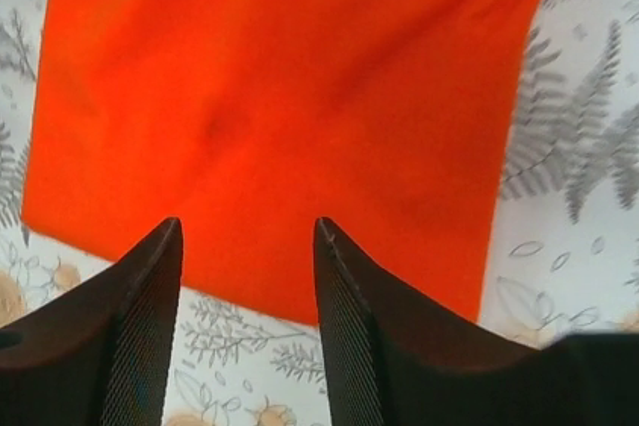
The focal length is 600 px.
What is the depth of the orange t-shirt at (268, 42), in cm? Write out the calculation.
Real size ≈ 21.2 cm
Edge pixels: (45, 30), (520, 56)
Size in pixels = √((520 - 45)² + (56 - 30)²) = 476 px
Depth = focal length · real size / size in pixels = 600 · 21.2 / 476 = 26.7 cm
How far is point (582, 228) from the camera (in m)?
0.235
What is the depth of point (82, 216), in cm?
28.1
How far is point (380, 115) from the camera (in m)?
0.243
